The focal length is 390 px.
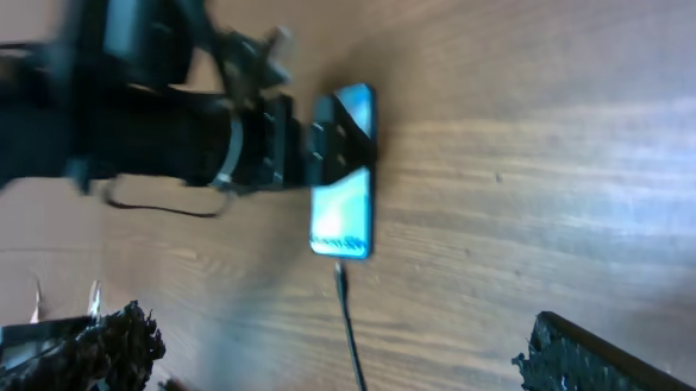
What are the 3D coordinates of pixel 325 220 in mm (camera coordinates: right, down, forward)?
(-22, 24, 378)

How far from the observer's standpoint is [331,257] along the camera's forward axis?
38.4 cm

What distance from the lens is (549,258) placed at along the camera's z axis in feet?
0.81

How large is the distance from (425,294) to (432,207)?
6.9 cm

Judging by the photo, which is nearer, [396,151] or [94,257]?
[396,151]

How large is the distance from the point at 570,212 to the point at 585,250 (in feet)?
0.08

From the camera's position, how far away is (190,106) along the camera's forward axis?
0.25 metres

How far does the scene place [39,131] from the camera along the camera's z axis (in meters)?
0.19

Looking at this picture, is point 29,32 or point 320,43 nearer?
point 320,43

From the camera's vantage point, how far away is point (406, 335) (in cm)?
31.9

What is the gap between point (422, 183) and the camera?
31.6cm

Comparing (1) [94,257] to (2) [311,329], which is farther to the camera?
(1) [94,257]

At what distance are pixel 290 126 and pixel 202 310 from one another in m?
0.39

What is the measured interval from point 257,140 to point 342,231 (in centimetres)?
12.7

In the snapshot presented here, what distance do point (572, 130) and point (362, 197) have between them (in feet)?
0.56

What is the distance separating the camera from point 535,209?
25.6cm

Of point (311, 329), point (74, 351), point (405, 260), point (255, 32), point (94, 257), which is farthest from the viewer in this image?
point (94, 257)

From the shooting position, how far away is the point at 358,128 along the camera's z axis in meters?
0.31

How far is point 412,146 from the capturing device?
326mm

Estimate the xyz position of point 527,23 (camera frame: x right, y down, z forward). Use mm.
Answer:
(125, -120, 265)

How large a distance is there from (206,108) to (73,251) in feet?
2.68

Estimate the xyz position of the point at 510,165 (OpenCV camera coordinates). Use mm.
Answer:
(113, -21, 268)

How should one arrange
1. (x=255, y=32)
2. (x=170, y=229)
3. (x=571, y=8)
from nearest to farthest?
(x=571, y=8)
(x=255, y=32)
(x=170, y=229)
